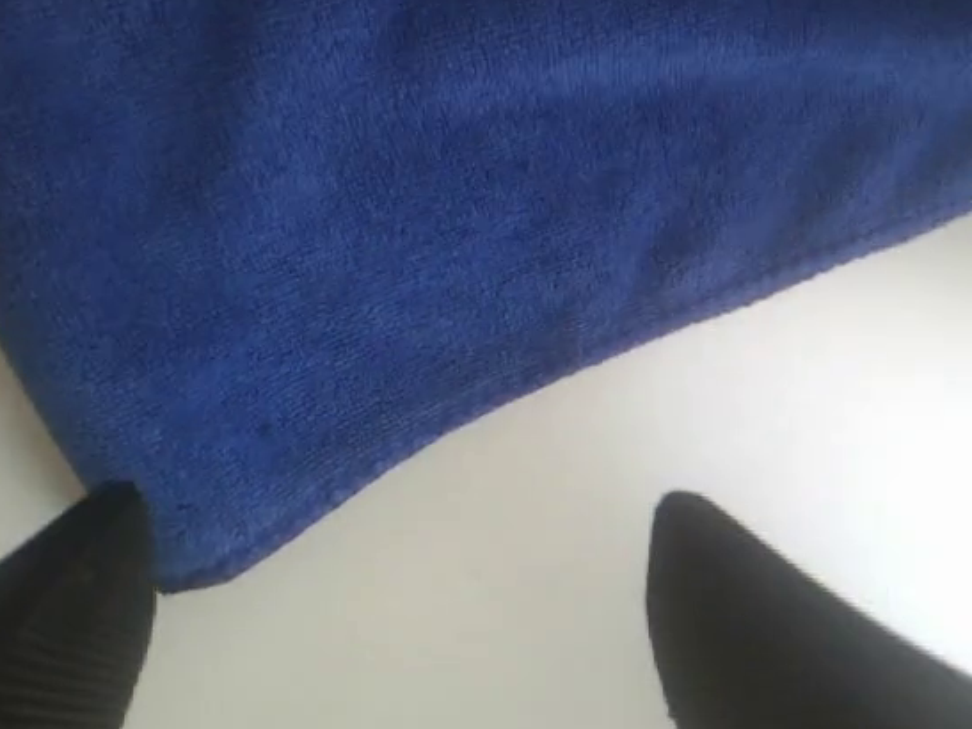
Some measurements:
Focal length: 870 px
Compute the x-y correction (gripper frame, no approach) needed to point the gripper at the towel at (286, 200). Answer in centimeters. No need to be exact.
Left: 2 cm / up: 4 cm.
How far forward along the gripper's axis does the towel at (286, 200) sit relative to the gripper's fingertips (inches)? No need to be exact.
2 in.
